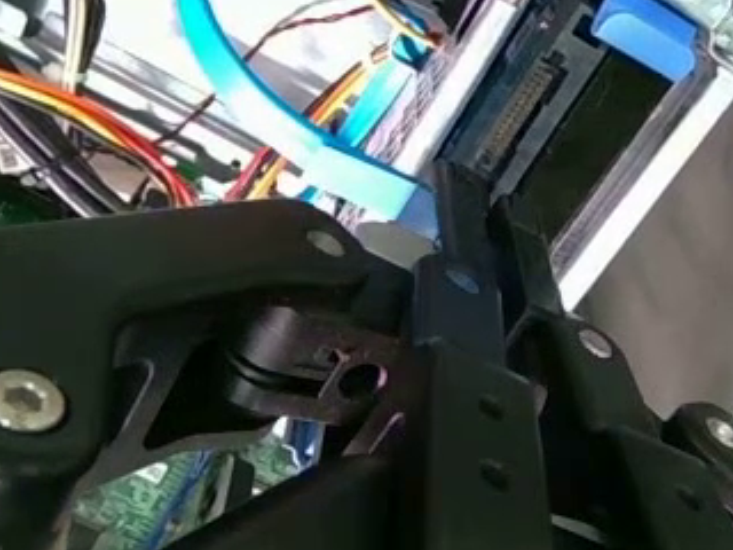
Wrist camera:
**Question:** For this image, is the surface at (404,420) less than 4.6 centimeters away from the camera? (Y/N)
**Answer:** N.

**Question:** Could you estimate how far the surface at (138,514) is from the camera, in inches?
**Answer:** 15.5 inches.

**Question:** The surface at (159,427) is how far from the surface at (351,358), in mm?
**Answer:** 24 millimeters.

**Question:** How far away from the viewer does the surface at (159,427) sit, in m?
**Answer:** 0.107 meters.

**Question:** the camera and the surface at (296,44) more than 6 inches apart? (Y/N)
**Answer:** Y.

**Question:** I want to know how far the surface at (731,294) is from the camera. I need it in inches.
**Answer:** 9.1 inches.

